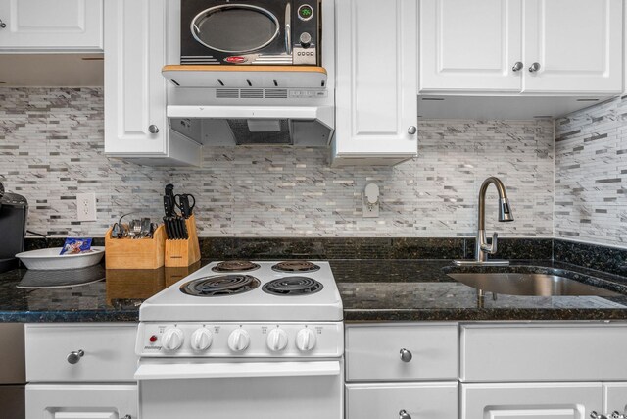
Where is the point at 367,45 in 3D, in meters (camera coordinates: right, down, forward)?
(0.21, -0.64, 1.29)

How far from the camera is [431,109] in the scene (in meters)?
1.51

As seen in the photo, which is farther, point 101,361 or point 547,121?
point 547,121

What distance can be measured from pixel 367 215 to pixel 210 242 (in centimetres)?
79

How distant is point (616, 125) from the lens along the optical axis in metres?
1.32

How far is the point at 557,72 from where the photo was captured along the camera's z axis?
4.24 feet

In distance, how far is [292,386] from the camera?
89 centimetres

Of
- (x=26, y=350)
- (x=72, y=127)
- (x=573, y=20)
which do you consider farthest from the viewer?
(x=72, y=127)

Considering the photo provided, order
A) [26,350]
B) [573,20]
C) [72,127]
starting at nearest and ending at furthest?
1. [26,350]
2. [573,20]
3. [72,127]

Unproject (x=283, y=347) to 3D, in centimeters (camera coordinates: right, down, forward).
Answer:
(-8, 37, 89)

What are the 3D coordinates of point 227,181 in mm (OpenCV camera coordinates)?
(-427, -142, 1643)

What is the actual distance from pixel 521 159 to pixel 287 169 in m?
1.18

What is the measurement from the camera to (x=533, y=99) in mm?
1351

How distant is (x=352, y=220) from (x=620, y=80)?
121 centimetres

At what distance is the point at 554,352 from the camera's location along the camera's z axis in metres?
0.95

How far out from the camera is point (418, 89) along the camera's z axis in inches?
51.3

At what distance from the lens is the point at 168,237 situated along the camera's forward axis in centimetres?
146

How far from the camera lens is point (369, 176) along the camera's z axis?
1649mm

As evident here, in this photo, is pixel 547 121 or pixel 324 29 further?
pixel 547 121

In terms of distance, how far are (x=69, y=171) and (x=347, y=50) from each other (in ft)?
4.71

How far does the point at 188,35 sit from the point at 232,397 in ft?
3.92

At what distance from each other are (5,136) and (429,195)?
2090 mm

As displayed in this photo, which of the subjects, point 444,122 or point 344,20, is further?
point 444,122
